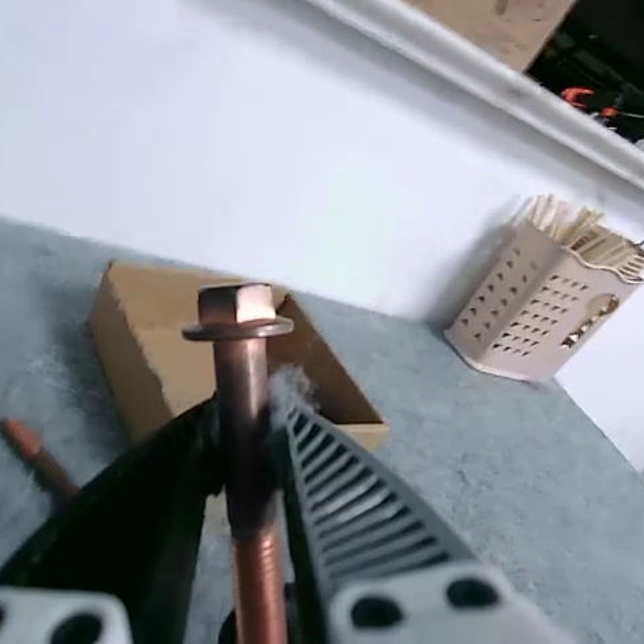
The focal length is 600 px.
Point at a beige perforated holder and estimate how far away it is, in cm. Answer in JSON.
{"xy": [541, 301], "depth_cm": 65.1}
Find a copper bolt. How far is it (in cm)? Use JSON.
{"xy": [238, 315], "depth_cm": 11.2}
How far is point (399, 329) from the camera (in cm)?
64.5
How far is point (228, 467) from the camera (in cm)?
12.0
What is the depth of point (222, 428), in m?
0.121
